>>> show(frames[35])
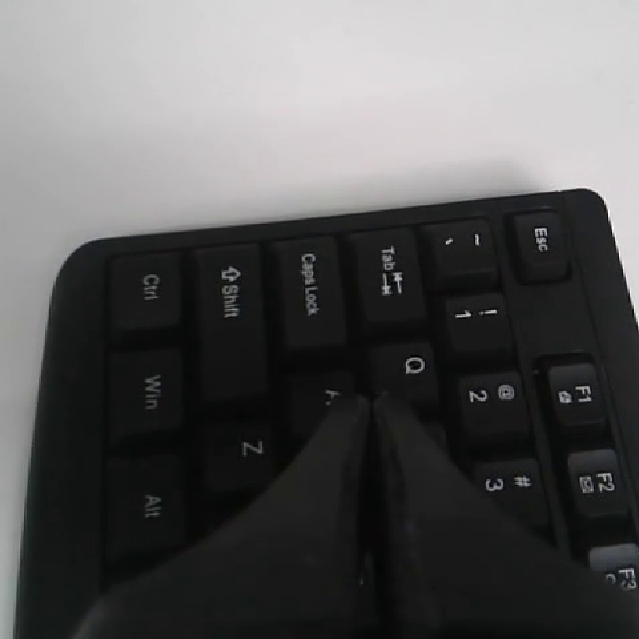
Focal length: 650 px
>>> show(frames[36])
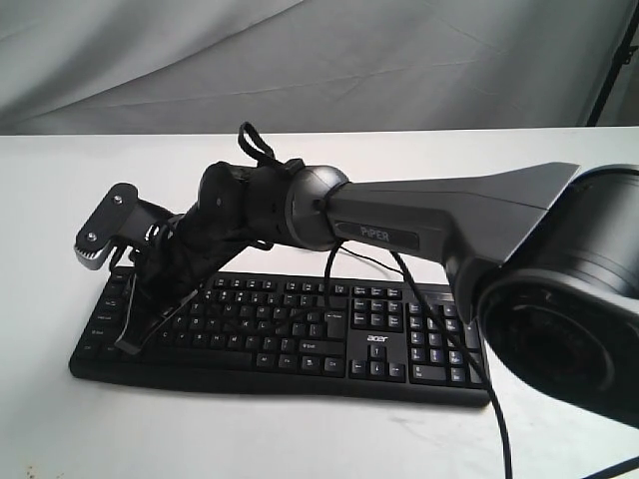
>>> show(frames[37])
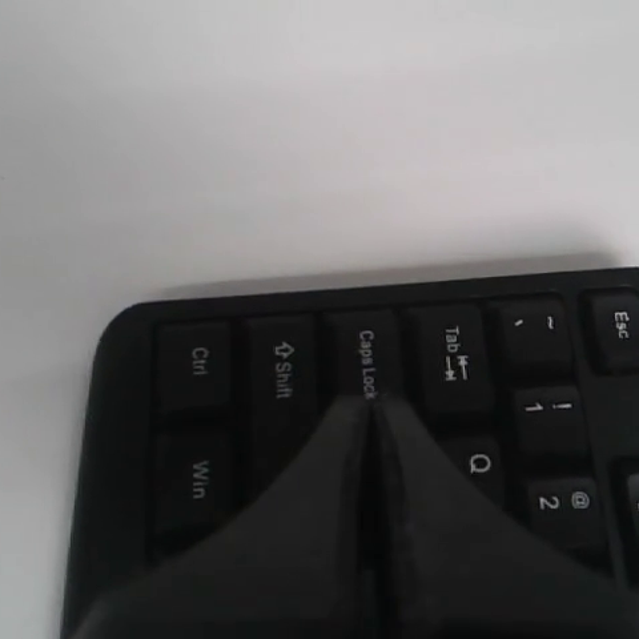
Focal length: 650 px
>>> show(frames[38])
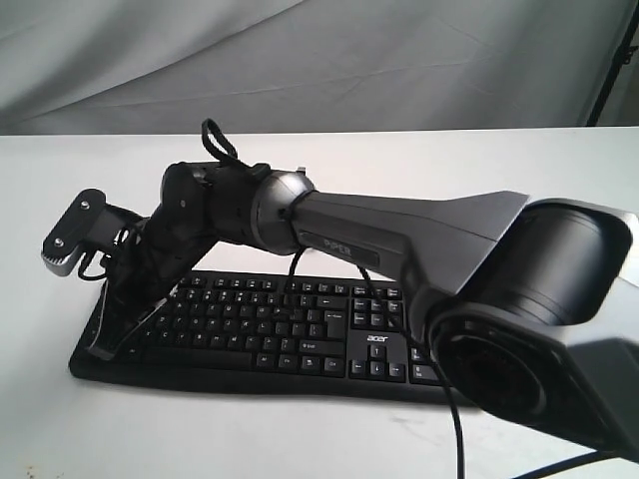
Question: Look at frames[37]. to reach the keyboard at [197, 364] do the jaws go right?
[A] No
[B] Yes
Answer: A

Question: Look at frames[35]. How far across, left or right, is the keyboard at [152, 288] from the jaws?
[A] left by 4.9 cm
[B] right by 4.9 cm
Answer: A

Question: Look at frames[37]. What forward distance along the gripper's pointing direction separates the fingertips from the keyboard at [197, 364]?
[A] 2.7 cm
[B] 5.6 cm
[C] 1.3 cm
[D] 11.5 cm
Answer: A

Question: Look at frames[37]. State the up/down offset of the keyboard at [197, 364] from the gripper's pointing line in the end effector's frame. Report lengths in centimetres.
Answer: up by 1.0 cm

